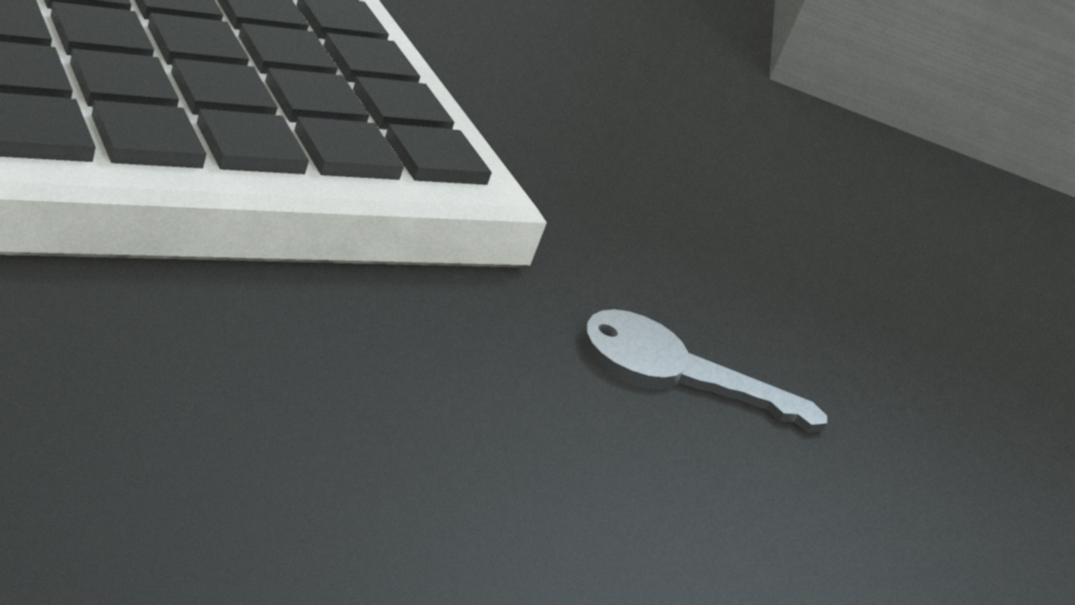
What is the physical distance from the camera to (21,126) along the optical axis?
24.0 centimetres

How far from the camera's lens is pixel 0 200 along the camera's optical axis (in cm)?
23.0

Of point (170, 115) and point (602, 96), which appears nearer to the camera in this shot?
point (170, 115)

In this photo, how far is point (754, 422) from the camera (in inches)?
10.67

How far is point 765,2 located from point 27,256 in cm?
31.4

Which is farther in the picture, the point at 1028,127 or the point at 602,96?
the point at 1028,127

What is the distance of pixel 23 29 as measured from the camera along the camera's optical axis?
267 mm

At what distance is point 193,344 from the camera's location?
0.235m

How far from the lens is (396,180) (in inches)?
10.75

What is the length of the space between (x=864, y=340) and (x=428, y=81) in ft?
0.358

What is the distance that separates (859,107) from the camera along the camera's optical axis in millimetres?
430

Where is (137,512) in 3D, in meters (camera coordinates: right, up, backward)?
(-0.055, -0.029, -0.200)

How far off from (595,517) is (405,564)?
0.037m

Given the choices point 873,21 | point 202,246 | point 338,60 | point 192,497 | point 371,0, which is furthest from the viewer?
point 873,21

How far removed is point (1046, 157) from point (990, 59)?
3.5 centimetres

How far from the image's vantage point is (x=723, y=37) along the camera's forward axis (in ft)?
1.468

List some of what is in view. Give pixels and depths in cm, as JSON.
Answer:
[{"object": "key", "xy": [670, 364], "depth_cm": 27.2}]

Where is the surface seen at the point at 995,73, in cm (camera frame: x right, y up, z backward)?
(13.2, 6.6, -41.8)
